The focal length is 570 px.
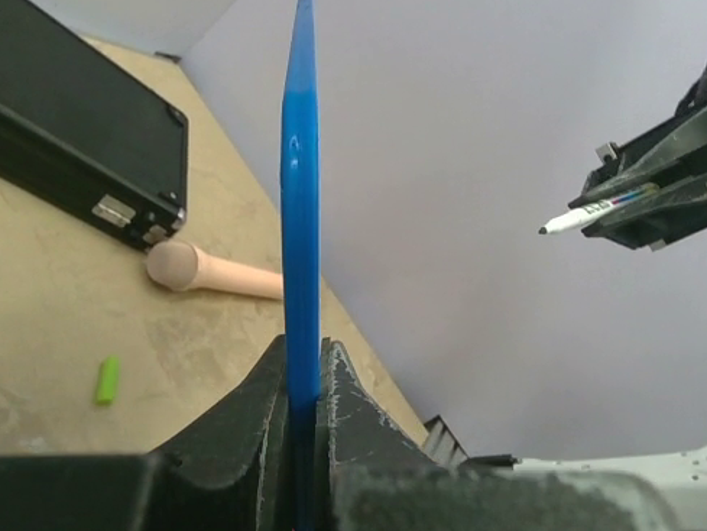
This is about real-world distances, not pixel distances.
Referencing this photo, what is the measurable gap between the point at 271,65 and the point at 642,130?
55.7cm

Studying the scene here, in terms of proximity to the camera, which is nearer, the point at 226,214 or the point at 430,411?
the point at 226,214

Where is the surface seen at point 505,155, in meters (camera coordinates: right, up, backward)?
(0.212, 0.154, -0.788)

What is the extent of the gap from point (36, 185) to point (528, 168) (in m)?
0.601

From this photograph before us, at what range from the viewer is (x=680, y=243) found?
72.4 centimetres

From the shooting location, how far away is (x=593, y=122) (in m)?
0.742

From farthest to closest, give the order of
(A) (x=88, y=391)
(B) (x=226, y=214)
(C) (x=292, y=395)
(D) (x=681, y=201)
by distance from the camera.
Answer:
1. (B) (x=226, y=214)
2. (A) (x=88, y=391)
3. (D) (x=681, y=201)
4. (C) (x=292, y=395)

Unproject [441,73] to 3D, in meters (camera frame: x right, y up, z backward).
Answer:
(0.127, 0.277, -0.807)

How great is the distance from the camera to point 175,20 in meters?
0.863

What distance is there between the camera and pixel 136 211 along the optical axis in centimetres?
52.4

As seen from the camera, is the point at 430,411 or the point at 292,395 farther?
the point at 430,411

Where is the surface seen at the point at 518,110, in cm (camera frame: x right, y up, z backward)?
(22.7, 21.3, -77.5)

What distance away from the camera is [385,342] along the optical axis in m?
0.884

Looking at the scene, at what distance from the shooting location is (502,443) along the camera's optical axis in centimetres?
83.7

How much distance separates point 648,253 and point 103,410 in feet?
2.186

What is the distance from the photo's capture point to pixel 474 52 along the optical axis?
787 millimetres

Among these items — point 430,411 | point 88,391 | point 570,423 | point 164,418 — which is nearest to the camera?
point 88,391

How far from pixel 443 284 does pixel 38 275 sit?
21.77 inches

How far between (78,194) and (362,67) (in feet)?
1.630

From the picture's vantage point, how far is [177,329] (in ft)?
1.778

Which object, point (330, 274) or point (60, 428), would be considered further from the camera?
point (330, 274)

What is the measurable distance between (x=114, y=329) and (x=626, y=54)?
68.6 centimetres

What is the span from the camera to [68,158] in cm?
47.3
